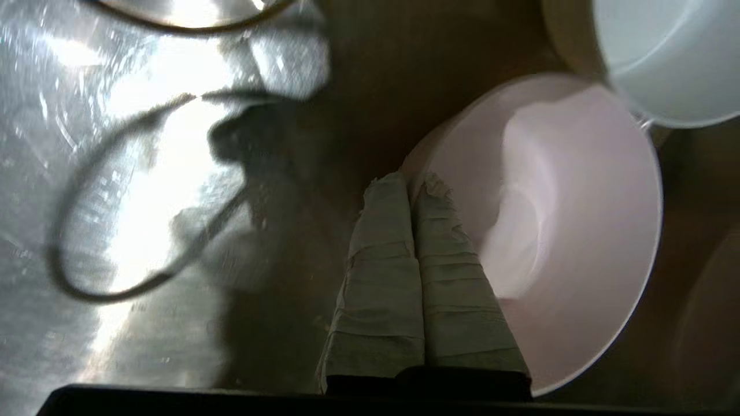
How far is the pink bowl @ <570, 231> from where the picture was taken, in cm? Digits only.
19.5
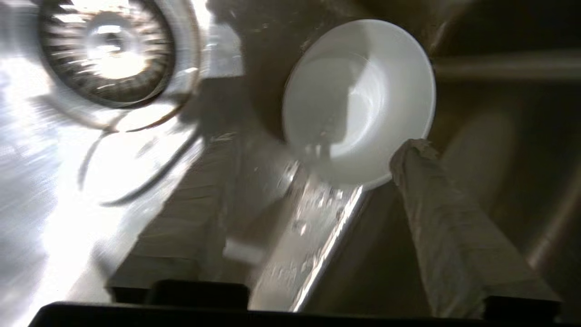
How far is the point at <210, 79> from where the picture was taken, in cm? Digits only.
25.6
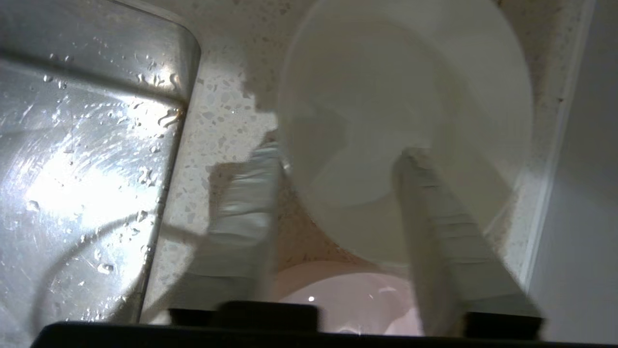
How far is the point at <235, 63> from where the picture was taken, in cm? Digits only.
16.5
